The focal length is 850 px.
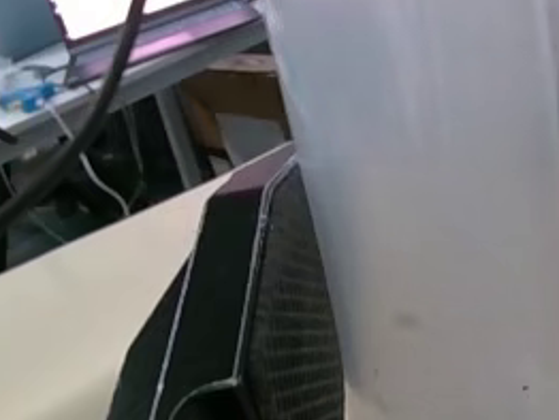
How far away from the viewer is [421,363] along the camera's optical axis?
3.46 inches

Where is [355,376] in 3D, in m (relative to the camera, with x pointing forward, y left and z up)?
(0.092, -0.008, -0.018)

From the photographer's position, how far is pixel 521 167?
79 mm

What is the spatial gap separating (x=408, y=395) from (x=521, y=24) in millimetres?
40

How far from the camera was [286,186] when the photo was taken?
0.086m

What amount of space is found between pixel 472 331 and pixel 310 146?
25mm

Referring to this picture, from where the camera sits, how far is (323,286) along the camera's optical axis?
0.091 meters

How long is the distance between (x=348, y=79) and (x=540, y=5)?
0.064 ft

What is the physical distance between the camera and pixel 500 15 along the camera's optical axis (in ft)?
0.246

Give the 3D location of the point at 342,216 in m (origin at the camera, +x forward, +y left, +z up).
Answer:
(0.086, -0.006, -0.001)

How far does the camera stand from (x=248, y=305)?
7.1 centimetres

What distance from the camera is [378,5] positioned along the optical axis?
76 mm

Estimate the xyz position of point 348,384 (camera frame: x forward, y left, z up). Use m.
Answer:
(0.093, -0.008, -0.019)

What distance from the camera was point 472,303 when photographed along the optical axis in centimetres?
8.4

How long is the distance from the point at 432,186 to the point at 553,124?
0.013 metres

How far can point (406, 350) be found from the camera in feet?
0.288
